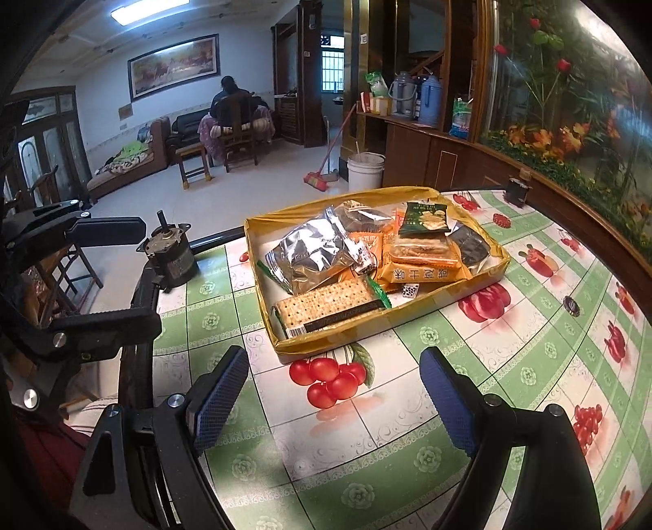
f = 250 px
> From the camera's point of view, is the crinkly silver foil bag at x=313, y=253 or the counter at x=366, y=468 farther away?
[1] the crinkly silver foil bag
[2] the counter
1
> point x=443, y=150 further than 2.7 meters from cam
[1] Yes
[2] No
2
